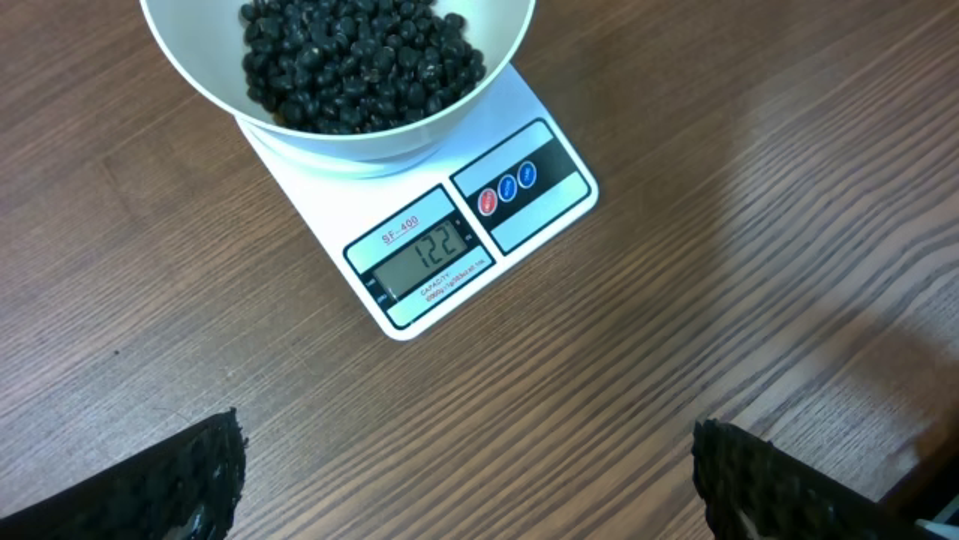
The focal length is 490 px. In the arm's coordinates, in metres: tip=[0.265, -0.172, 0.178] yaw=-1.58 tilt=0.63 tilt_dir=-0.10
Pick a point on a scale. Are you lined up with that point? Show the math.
Scale: pixel (427, 219)
Spot straight below the gripper: (456, 385)
Gap right in the picture: about -0.019 m
Gap up in the picture: about 0.092 m
Picture right, in the arm's axes = (cos(yaw), sin(yaw)) = (cos(-1.58), sin(-1.58)) = (-0.009, -1.000)
Picture up, in the arm's axes = (-sin(yaw), cos(yaw)) = (1.000, -0.009)
Move = gap right * picture right + gap up * picture up = -0.019 * (-0.009, -1.000) + 0.092 * (1.000, -0.009) = (0.092, 0.018) m
Goal = tip + move = (0.265, -0.172) + (0.092, 0.018) = (0.357, -0.154) m
Distance to move = sqrt(0.092^2 + 0.018^2) = 0.094 m
Lined up (within 0.02 m)? 0.094 >= 0.02, so no
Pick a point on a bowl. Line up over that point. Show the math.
Bowl: pixel (195, 24)
Spot straight below the gripper: (456, 385)
Gap right in the picture: about -0.124 m
Gap up in the picture: about 0.164 m
Picture right, in the arm's axes = (cos(yaw), sin(yaw)) = (cos(-1.58), sin(-1.58)) = (-0.009, -1.000)
Picture up, in the arm's axes = (-sin(yaw), cos(yaw)) = (1.000, -0.009)
Move = gap right * picture right + gap up * picture up = -0.124 * (-0.009, -1.000) + 0.164 * (1.000, -0.009) = (0.165, 0.123) m
Goal = tip + move = (0.265, -0.172) + (0.165, 0.123) = (0.430, -0.049) m
Distance to move = sqrt(0.165^2 + 0.123^2) = 0.206 m
Lined up already (within 0.02 m)? 0.206 >= 0.02, so no
